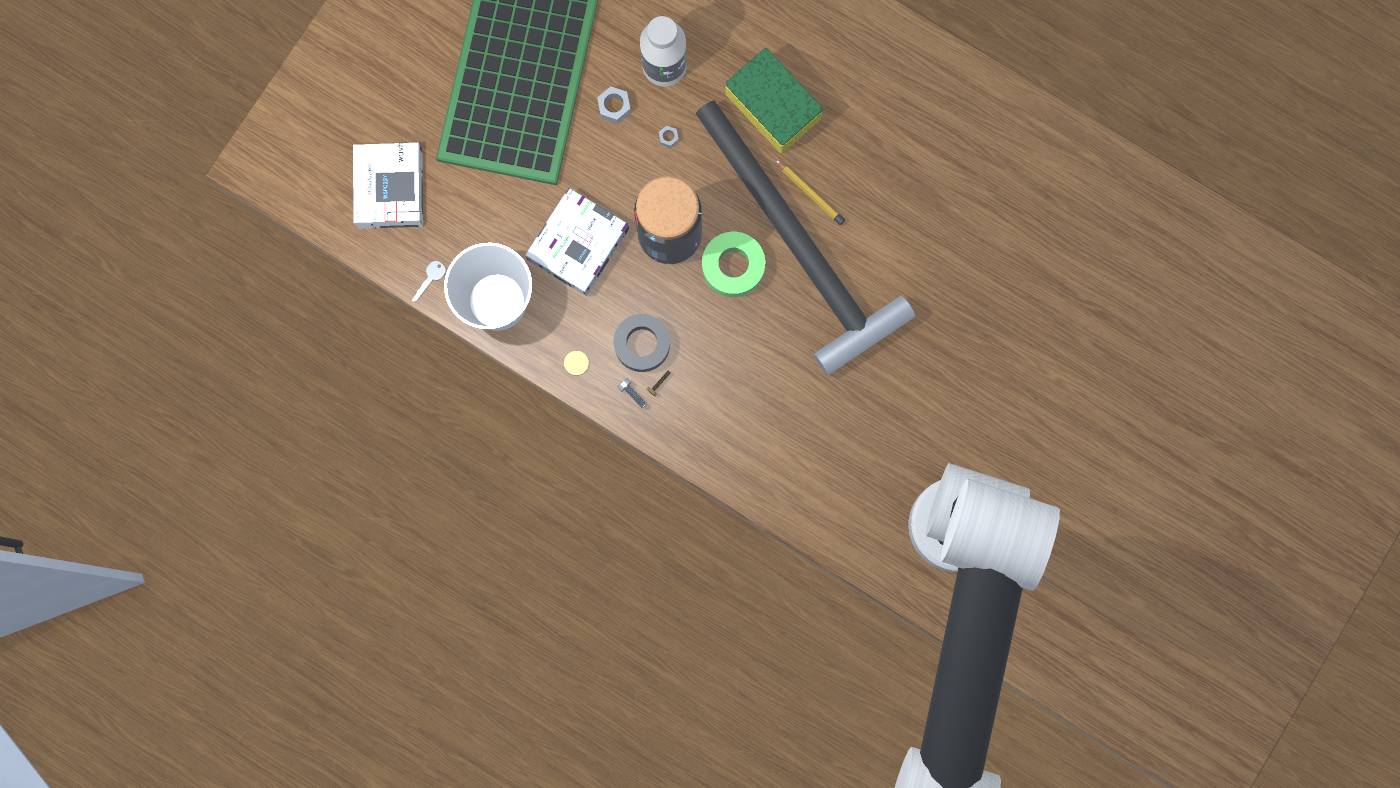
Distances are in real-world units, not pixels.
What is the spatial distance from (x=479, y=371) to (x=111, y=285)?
576 mm

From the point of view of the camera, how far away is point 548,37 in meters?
2.050

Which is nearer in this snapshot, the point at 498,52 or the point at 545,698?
the point at 498,52

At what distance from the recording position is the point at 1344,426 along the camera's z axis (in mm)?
2004

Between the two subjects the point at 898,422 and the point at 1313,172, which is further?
the point at 1313,172

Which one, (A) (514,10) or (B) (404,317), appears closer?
(A) (514,10)

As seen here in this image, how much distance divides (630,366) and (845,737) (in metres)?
1.027

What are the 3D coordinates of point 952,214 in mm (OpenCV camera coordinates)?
(266, -189, 2038)

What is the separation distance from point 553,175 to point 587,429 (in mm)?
909

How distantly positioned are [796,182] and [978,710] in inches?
26.10

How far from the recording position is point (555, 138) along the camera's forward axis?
80.23 inches

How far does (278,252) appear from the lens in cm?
293.7

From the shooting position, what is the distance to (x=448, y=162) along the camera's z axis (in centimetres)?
204.1

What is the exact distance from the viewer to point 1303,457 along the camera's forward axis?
6.561ft

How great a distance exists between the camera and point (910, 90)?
6.750 ft

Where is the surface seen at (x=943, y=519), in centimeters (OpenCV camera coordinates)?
(22.5, 11.6, 178.8)

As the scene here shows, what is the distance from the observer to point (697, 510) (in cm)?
287.8
